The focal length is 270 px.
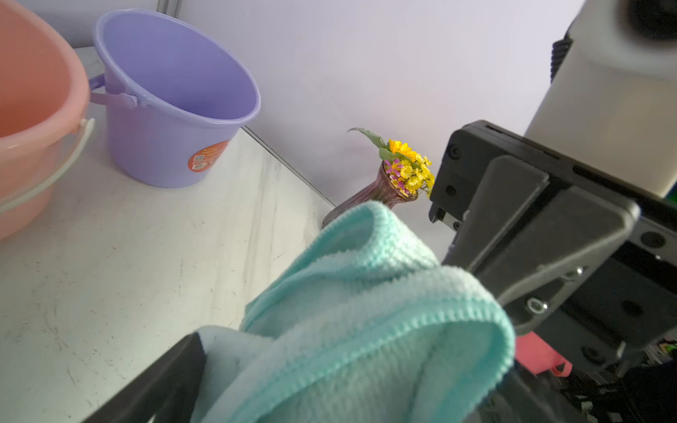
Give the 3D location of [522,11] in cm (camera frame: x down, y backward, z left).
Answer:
(-34.1, -46.6, -33.5)

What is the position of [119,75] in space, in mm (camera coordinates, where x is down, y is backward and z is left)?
(-142, -290, 243)

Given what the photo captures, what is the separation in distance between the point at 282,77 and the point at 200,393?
0.68 meters

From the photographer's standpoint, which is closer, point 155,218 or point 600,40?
point 600,40

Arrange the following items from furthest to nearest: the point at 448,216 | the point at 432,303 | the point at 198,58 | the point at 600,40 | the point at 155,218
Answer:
the point at 198,58
the point at 155,218
the point at 448,216
the point at 600,40
the point at 432,303

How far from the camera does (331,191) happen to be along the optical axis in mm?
799

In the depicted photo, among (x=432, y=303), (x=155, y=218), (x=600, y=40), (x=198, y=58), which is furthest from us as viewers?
(x=198, y=58)

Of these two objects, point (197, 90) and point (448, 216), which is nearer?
point (448, 216)

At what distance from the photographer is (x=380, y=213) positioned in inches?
2.94

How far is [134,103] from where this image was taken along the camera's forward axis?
11.92 inches

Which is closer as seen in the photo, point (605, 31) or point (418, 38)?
point (605, 31)

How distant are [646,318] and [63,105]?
421 millimetres

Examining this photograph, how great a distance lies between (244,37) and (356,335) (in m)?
0.74

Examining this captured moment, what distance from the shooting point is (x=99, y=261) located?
0.34 meters

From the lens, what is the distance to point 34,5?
40.4cm

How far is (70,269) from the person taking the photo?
323mm

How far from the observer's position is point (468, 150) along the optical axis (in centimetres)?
14.1

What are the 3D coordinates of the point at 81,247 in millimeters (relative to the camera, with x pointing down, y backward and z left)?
(42, -340, 323)

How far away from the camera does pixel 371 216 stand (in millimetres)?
76

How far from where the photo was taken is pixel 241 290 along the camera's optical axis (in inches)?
17.36

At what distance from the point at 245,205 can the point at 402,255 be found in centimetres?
50.5

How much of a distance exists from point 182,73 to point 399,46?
1.389 feet

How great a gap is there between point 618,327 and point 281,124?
723mm
